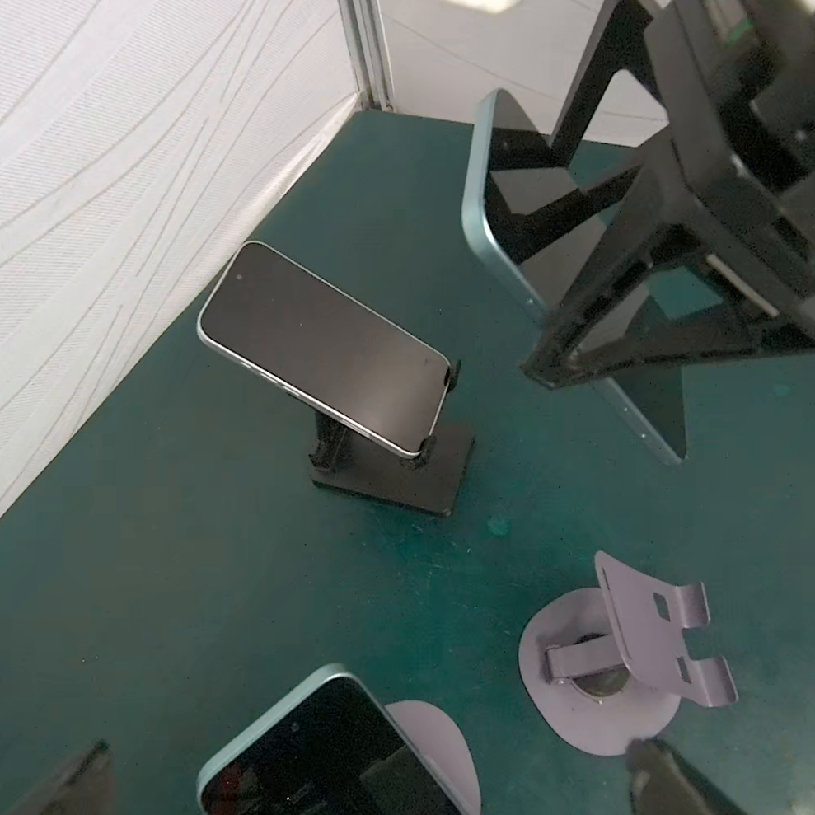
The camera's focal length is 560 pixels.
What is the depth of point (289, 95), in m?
0.603
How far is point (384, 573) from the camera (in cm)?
38.1
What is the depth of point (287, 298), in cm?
32.5
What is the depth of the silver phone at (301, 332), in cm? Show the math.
True size ~ 14.7 cm
Edges: (217, 283), (438, 413)
Apparent size = sqrt((438 - 217)**2 + (413 - 283)**2) = 256 px
Depth = focal length * true size / apparent size = 560 * 14.7 / 256 = 32.2 cm
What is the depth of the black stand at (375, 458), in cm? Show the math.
True size ~ 11.1 cm
Edges: (314, 450), (464, 472)
Apparent size = sqrt((464 - 314)**2 + (472 - 450)**2) = 152 px
Depth = focal length * true size / apparent size = 560 * 11.1 / 152 = 40.9 cm
